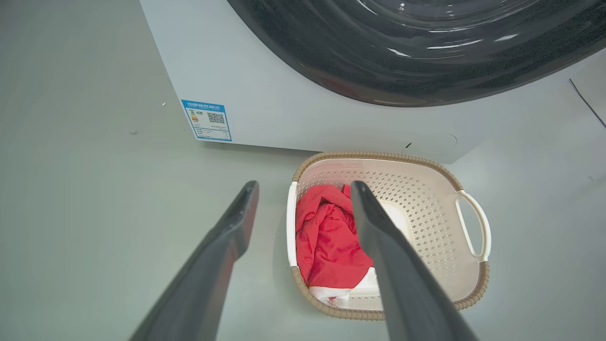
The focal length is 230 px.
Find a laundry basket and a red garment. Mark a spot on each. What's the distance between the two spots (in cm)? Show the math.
Laundry basket: at (417, 190), depth ≈ 44.8 cm
Red garment: at (333, 261), depth ≈ 33.8 cm
Difference across the image ≈ 20.5 cm
Depth difference = 44.8 - 33.8 = 11.0 cm
Distance = √(difference across the image² + depth difference²) = √(20.5² + 11.0²) = 23.3 cm
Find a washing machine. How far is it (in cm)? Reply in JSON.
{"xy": [409, 77], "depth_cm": 29.4}
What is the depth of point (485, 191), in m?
0.615
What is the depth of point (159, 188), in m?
0.452
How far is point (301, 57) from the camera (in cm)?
28.3
